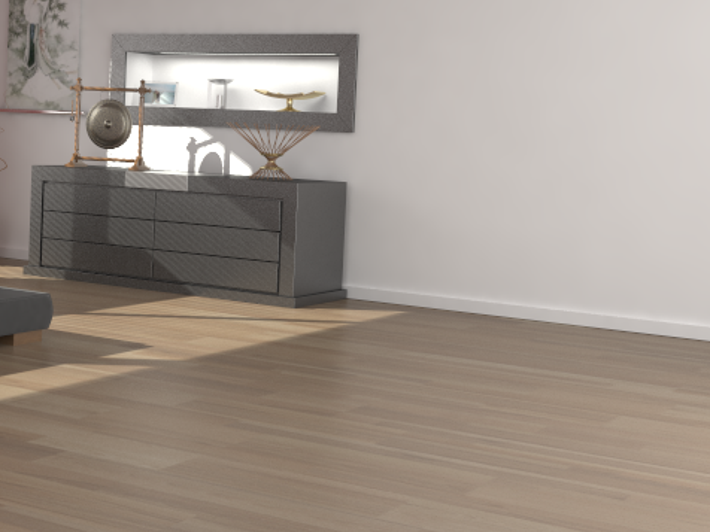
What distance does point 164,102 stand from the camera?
752 centimetres

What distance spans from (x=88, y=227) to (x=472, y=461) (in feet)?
12.7

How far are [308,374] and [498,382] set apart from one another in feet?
2.22

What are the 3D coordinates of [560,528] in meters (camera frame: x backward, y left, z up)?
(-3.02, -0.45, -0.58)

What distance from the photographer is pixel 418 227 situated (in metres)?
6.71

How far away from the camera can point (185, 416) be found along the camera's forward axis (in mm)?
3916

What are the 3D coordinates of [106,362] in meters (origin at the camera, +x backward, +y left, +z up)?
(-4.70, 0.89, -0.35)

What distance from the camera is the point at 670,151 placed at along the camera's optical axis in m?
6.10

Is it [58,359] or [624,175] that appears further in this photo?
[624,175]

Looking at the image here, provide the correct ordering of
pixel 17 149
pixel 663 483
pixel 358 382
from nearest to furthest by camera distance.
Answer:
pixel 663 483, pixel 358 382, pixel 17 149

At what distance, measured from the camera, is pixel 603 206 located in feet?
20.5

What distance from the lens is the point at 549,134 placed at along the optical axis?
20.9 feet

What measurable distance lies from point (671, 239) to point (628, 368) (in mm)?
1121

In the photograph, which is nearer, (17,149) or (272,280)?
(272,280)

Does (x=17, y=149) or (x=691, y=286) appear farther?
(x=17, y=149)

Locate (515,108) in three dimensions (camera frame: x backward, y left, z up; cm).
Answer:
(-643, -77, 76)

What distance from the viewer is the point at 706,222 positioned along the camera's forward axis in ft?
19.8

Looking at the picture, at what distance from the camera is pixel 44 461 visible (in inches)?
130

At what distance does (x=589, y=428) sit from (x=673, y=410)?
1.58 feet

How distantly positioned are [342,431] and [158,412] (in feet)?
1.84

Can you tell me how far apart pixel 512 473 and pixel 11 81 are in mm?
5327

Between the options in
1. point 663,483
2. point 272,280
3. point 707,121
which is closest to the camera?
point 663,483

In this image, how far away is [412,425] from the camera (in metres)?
3.98
